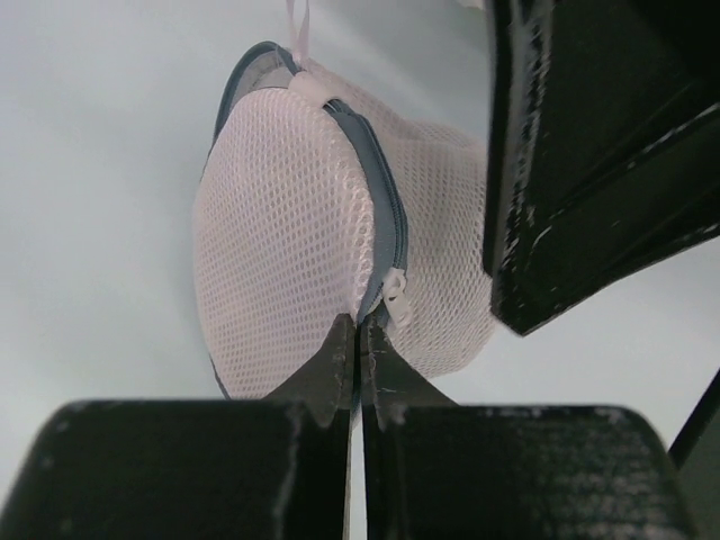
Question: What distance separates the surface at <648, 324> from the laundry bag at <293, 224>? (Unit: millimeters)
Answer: The distance is about 270 millimeters.

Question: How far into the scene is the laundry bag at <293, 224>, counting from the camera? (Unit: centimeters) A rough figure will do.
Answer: It's about 16 centimeters away.

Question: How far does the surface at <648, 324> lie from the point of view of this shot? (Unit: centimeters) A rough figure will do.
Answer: The surface at <648, 324> sits about 30 centimeters away.

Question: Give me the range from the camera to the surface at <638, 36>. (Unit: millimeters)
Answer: That's 80 millimeters.

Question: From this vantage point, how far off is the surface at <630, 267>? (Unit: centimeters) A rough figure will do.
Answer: Maybe 10 centimeters.

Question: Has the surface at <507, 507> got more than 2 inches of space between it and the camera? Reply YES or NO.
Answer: NO.

